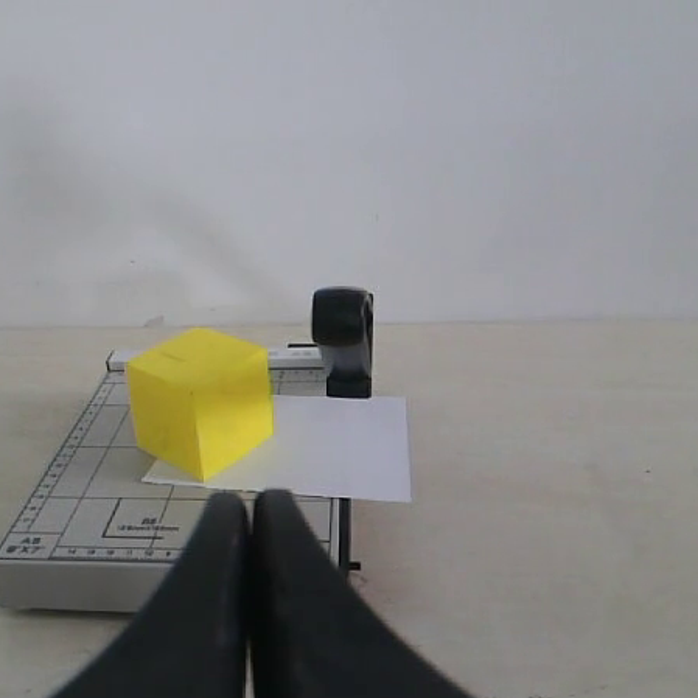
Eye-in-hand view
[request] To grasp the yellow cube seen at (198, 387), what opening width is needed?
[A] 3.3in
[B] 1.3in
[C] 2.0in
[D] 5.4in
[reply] A
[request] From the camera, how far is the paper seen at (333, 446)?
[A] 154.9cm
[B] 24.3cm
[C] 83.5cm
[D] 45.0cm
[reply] D
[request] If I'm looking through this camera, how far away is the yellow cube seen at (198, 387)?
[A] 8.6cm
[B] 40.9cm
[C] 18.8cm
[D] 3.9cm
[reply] B
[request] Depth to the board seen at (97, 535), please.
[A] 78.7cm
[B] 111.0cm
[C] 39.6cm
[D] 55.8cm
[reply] C
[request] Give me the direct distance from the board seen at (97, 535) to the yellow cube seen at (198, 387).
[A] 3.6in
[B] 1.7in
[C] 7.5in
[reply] A
